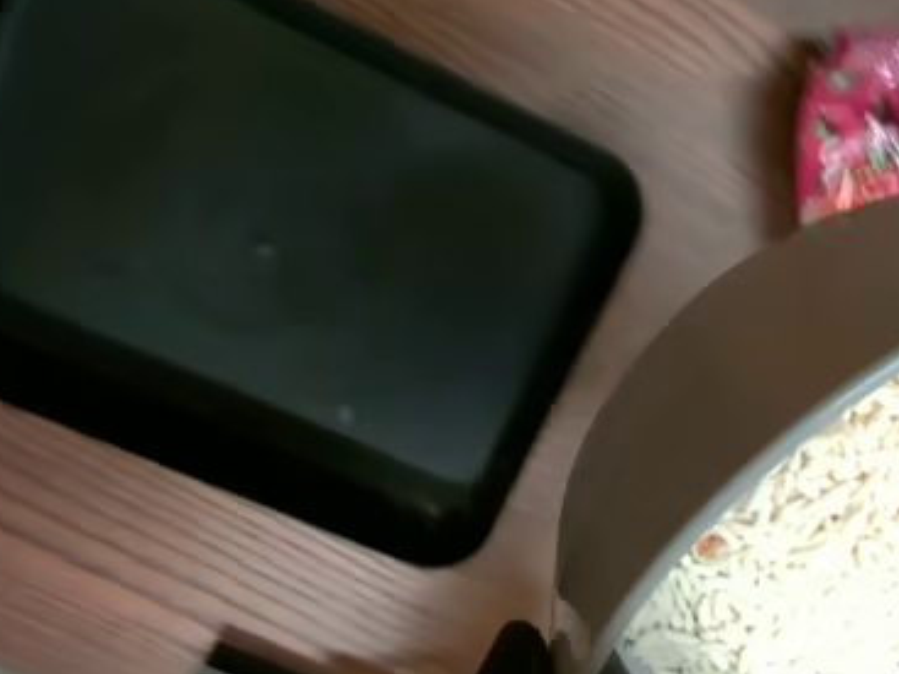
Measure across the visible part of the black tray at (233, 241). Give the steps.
Real size ~ 19.2 cm
Edge pixels: (134, 450), (313, 5)
Size in pixels = sqrt((313 - 134)**2 + (450 - 5)**2) = 480 px
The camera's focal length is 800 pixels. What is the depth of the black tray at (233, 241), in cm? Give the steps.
Distance = focal length * real size / size in pixels = 800 * 19.2 / 480 = 32.0 cm
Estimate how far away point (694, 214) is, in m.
0.345
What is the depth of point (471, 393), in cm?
35.6
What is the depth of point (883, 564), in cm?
12.4
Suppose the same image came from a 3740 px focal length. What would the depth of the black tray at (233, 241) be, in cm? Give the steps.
Distance = focal length * real size / size in pixels = 3740 * 19.2 / 480 = 149.6 cm
